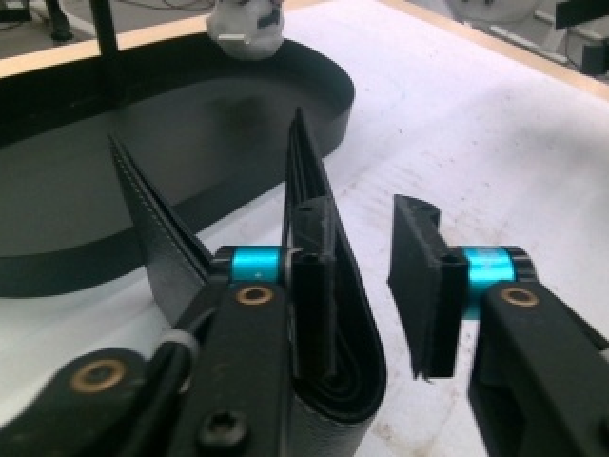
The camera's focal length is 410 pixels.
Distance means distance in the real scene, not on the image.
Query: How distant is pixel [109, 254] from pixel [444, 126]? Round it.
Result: Somewhere around 0.28m.
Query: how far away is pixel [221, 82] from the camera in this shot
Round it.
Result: I'd say 0.35m.
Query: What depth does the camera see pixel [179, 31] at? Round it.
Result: That's 0.43m.
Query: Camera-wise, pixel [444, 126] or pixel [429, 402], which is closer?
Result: The nearer one is pixel [429, 402].
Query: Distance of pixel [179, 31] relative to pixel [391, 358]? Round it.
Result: The distance is about 0.39m.
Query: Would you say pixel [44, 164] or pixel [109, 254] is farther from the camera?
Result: Probably pixel [44, 164].
